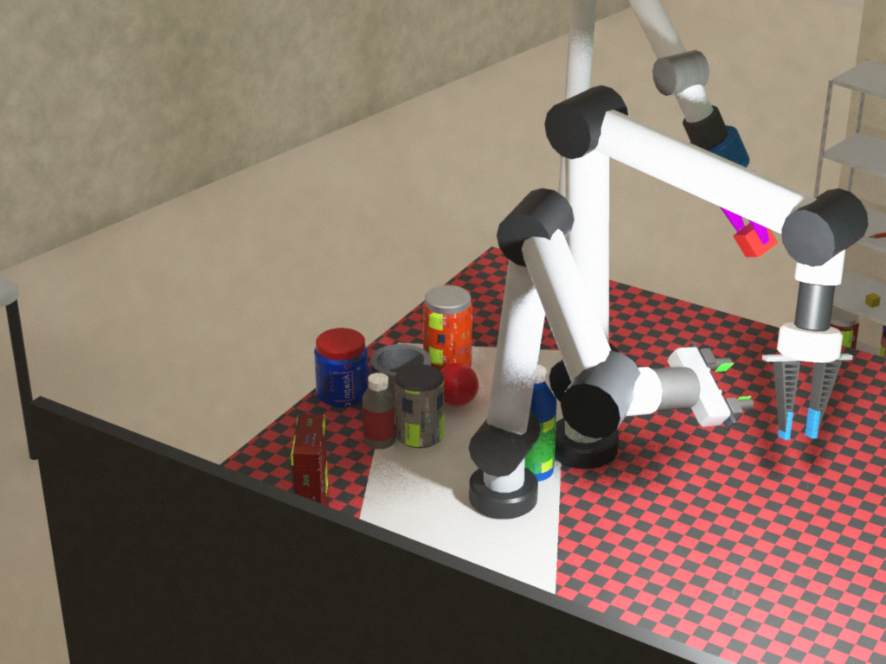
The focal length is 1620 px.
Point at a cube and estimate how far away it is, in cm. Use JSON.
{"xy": [753, 242], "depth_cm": 238.2}
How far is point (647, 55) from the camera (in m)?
6.072
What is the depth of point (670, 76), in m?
2.248
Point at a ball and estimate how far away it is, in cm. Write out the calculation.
Position in the image: (459, 384)
Endpoints: (458, 363), (463, 404)
Apparent size = √((463 − 458)² + (404 − 363)²) = 41 px
Real size ≈ 6.5 cm
Distance = focal length × real size / apparent size = 1620 × 6.5 / 41 = 256.8 cm
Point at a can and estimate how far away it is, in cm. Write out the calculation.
Position in the image: (419, 405)
Endpoints: (419, 364), (419, 447)
Apparent size = 447 − 364 = 83 px
Real size ≈ 12.6 cm
Distance = focal length × real size / apparent size = 1620 × 12.6 / 83 = 245.9 cm
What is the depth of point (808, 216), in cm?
206.3
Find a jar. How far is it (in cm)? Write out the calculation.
Position in the image: (341, 367)
Endpoints: (340, 328), (342, 406)
Apparent size = √((342 − 340)² + (406 − 328)²) = 78 px
Real size ≈ 12.4 cm
Distance = focal length × real size / apparent size = 1620 × 12.4 / 78 = 257.5 cm
